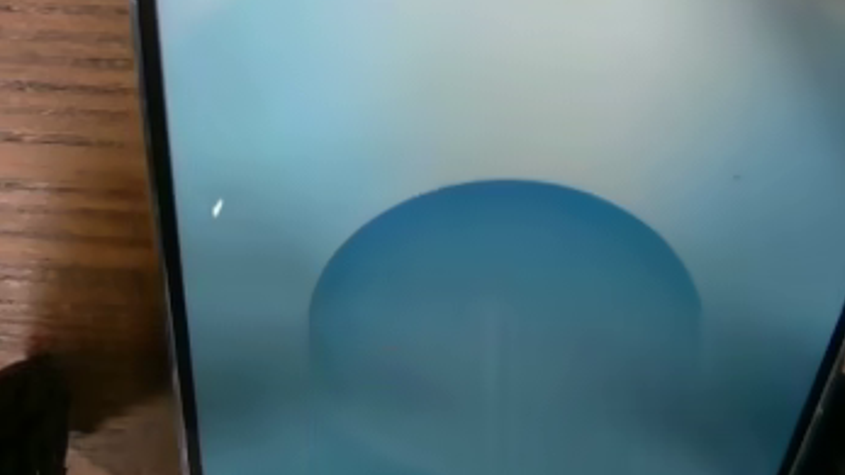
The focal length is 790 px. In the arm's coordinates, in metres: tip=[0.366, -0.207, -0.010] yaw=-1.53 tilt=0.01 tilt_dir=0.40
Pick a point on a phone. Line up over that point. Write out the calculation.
Phone: pixel (551, 249)
Spot straight below the gripper: (434, 408)
Offset right in the image: about 0.011 m
Offset up in the image: about 0.028 m
Image right, in the arm's axes = (cos(yaw), sin(yaw)) = (cos(-1.53), sin(-1.53)) = (0.041, -0.999)
Image up, in the arm's axes = (-sin(yaw), cos(yaw)) = (0.999, 0.041)
Move = offset right * image right + offset up * image up = 0.011 * (0.041, -0.999) + 0.028 * (0.999, 0.041) = (0.028, -0.010) m
Target = tip + move = (0.366, -0.207) + (0.028, -0.010) = (0.394, -0.217) m
Distance to move = sqrt(0.028^2 + (-0.010)^2) = 0.030 m
Lined up already (within 0.02 m)? 0.030 >= 0.02, so no
